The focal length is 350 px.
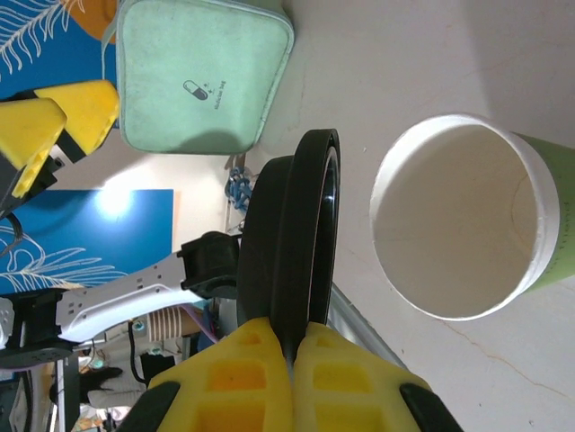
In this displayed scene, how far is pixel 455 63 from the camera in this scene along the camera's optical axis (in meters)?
0.27

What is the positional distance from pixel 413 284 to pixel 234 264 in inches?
12.97

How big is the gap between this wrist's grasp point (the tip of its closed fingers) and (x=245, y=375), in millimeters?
24

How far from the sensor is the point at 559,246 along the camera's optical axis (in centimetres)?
12.5

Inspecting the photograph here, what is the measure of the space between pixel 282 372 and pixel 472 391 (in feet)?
0.86

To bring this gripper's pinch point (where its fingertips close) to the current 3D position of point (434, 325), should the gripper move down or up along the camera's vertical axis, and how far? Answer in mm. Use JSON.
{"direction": "down", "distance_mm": 57}

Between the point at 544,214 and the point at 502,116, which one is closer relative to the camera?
the point at 544,214

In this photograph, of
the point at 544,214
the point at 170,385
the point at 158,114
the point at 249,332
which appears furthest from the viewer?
the point at 158,114

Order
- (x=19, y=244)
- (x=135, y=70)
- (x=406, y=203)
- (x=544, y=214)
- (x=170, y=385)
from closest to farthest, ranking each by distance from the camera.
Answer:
(x=170, y=385) < (x=544, y=214) < (x=406, y=203) < (x=135, y=70) < (x=19, y=244)

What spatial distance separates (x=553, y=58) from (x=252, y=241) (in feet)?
0.73

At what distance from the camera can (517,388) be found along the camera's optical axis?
0.758ft

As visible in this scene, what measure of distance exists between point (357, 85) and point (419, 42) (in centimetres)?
8.7

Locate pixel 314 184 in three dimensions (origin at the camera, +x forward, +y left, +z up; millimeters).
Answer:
(90, -7, 8)

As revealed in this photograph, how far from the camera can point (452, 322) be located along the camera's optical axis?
0.28m

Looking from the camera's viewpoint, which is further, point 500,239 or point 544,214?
point 500,239

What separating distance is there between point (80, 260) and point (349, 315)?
60.8 cm

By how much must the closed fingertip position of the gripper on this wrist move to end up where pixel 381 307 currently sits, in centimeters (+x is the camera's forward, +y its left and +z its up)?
(26.0, -9.5, -5.8)

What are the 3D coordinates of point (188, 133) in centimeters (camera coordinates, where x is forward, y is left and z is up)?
(57.0, 15.8, 13.3)

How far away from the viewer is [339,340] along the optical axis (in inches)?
3.18

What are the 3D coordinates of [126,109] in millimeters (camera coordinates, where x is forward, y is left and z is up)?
(502, 228, 152)

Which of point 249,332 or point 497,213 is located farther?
point 497,213

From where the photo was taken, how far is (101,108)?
0.27 meters

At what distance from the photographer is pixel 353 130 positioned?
0.38 m

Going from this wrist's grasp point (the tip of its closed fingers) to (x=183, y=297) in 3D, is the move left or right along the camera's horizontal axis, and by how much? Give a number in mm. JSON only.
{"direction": "left", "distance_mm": 139}

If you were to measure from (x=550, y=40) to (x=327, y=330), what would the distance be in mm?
231

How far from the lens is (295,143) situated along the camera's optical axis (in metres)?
0.51

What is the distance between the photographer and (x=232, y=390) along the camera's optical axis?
0.222 ft
